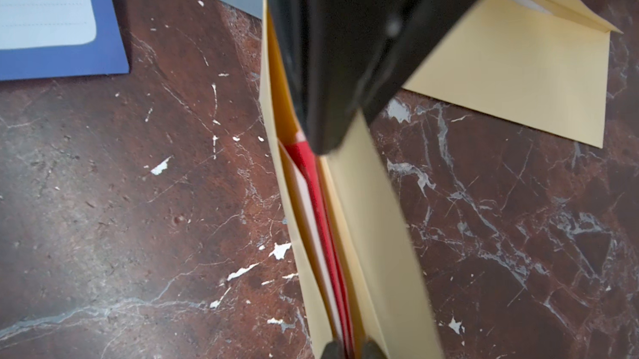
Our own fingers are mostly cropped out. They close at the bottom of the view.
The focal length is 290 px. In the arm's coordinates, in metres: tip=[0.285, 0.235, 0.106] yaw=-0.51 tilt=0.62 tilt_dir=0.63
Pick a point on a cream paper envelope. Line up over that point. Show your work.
Cream paper envelope: pixel (519, 63)
Going straight down, the gripper lands at: (308, 286)
Offset right in the picture ≈ 0.174 m
Offset up in the picture ≈ 0.165 m
Picture right, in the arm's axes = (cos(yaw), sin(yaw)) = (cos(-0.51), sin(-0.51)) = (0.873, -0.488)
Picture up, in the arm's axes = (-sin(yaw), cos(yaw)) = (0.488, 0.873)
Move = offset right * picture right + offset up * picture up = 0.174 * (0.873, -0.488) + 0.165 * (0.488, 0.873) = (0.232, 0.059) m
Target = tip + move = (0.285, 0.235) + (0.232, 0.059) = (0.517, 0.294) m
Length of the move = sqrt(0.232^2 + 0.059^2) = 0.239 m
Lined up to begin with (within 0.02 m)? 0.239 >= 0.02, so no
